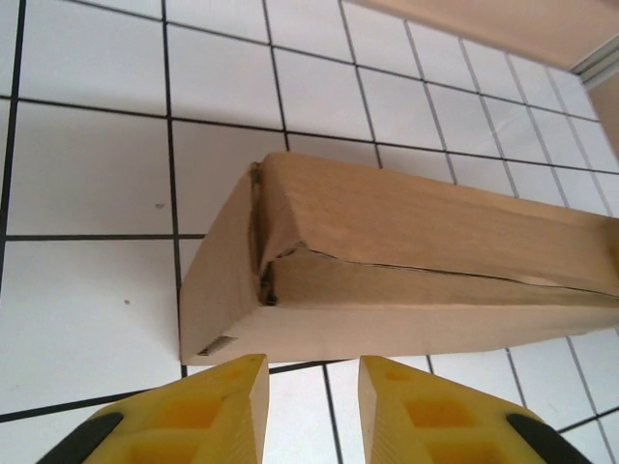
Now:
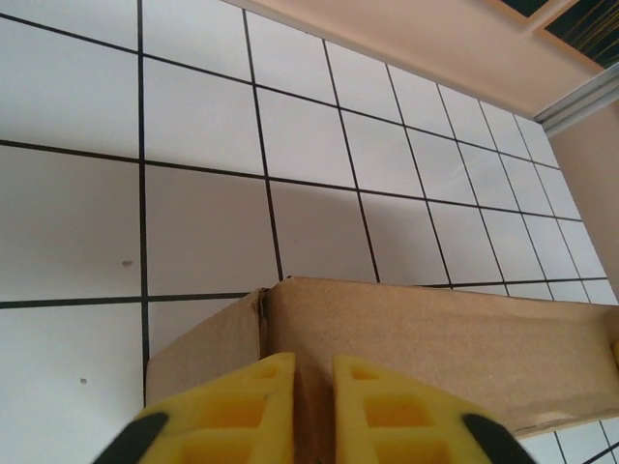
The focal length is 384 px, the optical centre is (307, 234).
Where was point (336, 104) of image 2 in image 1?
[352, 62]
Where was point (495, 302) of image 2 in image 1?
[481, 201]
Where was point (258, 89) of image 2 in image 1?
[275, 49]
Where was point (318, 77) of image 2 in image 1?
[335, 37]
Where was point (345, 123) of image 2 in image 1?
[363, 79]
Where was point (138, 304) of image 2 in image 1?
[171, 241]
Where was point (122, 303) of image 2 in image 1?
[156, 239]
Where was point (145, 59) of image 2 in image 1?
[169, 26]
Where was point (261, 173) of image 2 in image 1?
[280, 127]
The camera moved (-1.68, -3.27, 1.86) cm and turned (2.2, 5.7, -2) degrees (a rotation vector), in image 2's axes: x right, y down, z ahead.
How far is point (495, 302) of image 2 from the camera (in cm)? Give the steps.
Same point in image 1: (481, 201)
Lens distortion: small
Corrected for the turn = (481, 201) rotated by (-2.2, -5.7, 2) degrees = (437, 222)
Shift in y = 222 - 302 = -80 px
Pixels from centre = 222 - 234 = -12 px
Depth = (focal length * move down - pixels from centre * move ahead) / shift = (384 * (-3.27) - (-12) * 1.86) / (-80) = (-1255.68 - (-22.32)) / (-80) = -1233.36 / (-80) = 15.4 cm
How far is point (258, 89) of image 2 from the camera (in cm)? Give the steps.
Same point in image 1: (275, 49)
Lens distortion: small
Corrected for the turn = (275, 49) rotated by (-2.2, -5.7, 2) degrees = (243, 63)
Shift in y = 63 - 89 = -26 px
Pixels from centre = 63 - 234 = -171 px
Depth = (focal length * move down - pixels from centre * move ahead) / shift = (384 * (-3.27) - (-171) * 1.86) / (-26) = (-1255.68 - (-318.06)) / (-26) = -937.62 / (-26) = 36.1 cm
